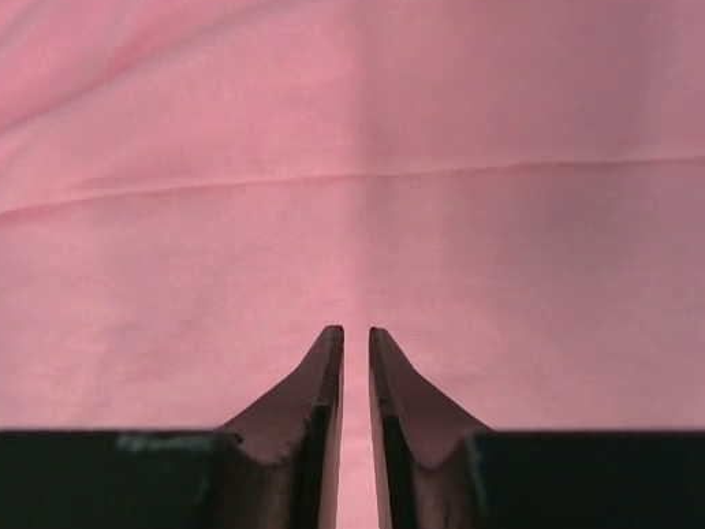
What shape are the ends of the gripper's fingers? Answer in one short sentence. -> They taper to narrow, blunt tips.
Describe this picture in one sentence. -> A dark two-fingered gripper is held over a creased pink cloth with nothing else on it.
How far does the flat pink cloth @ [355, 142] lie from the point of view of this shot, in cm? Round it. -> About 19 centimeters.
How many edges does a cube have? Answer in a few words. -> Twelve edges.
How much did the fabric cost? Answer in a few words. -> Can't tell from the photo.
